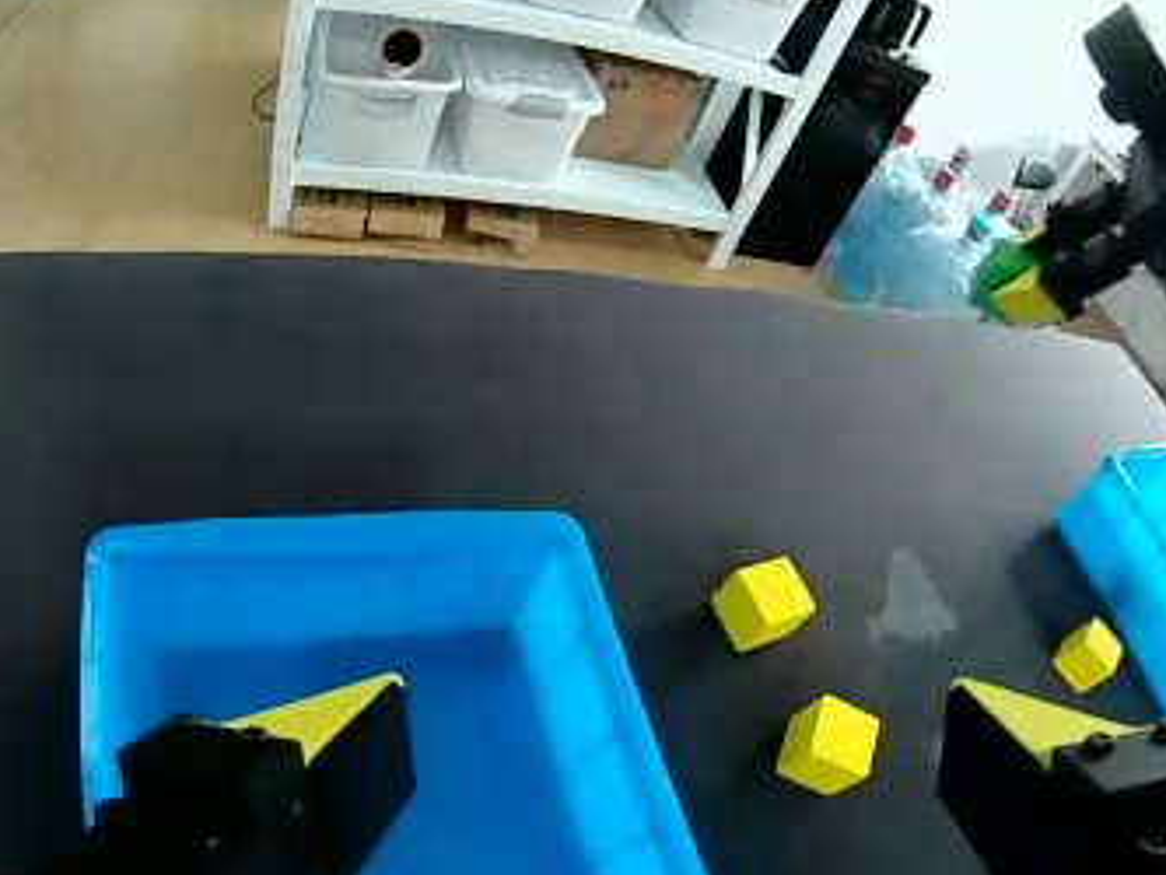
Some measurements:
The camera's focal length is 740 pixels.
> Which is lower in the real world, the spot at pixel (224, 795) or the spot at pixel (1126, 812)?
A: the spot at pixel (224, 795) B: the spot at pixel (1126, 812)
A
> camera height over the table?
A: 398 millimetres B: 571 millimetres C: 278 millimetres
C
